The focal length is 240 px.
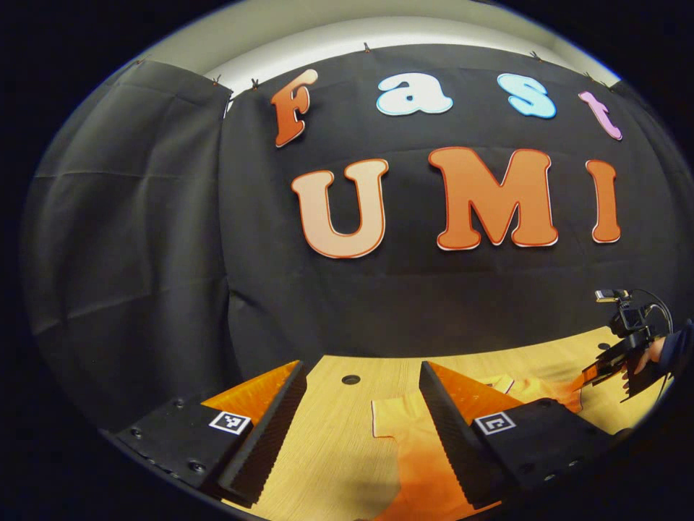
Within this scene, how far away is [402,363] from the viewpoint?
66.9 cm

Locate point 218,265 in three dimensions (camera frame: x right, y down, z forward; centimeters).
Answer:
(-47.1, 1.7, 75.5)

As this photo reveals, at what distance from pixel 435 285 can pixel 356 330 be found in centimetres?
31.4

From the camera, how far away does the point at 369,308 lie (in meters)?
0.718

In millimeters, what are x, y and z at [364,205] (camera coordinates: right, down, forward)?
(49, -177, 641)

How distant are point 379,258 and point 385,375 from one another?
1.339 feet

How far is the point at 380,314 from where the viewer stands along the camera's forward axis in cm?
71.1

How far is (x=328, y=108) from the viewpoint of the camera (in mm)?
628

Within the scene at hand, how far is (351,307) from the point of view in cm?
73.5

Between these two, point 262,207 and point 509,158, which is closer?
point 509,158

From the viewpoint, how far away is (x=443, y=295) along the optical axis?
63.9cm

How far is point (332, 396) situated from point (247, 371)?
0.422 metres

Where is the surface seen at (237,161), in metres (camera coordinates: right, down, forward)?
(-0.427, -0.429, 0.744)

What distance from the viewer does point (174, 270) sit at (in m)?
0.596

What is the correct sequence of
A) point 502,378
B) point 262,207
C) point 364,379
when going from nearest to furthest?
point 502,378 → point 364,379 → point 262,207

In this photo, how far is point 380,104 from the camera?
1.877 ft

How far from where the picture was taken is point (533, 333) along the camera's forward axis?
0.559 metres

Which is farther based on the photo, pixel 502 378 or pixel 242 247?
pixel 242 247

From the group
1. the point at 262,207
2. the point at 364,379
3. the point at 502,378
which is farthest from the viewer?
the point at 262,207

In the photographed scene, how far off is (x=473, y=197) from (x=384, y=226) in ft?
0.892

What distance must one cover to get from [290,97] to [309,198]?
1.655ft

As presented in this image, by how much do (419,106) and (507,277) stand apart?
2.144ft
